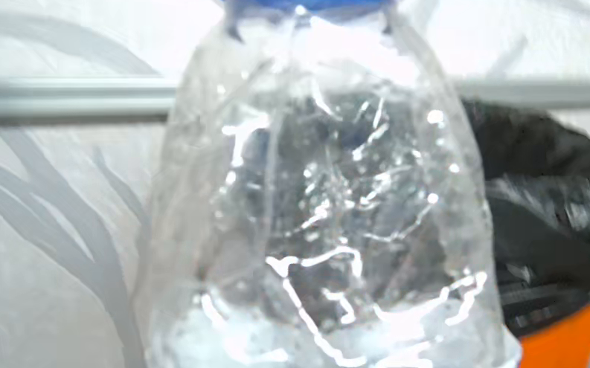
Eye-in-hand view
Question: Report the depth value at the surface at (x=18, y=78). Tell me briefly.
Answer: Close to 524 mm.

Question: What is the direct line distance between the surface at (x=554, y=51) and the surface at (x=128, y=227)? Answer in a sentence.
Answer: I'd say 614 mm.

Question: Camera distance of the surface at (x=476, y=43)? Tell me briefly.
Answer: About 656 mm.

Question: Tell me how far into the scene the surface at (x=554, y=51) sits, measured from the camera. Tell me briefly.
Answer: 692 mm, roughly.

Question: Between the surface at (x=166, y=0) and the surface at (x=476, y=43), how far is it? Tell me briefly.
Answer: Straight line: 391 mm.

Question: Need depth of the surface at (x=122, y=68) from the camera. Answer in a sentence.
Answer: The camera is 549 mm from the surface at (x=122, y=68).

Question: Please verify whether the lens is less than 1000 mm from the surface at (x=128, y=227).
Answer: yep

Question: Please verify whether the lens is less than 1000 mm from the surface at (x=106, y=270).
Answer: yep

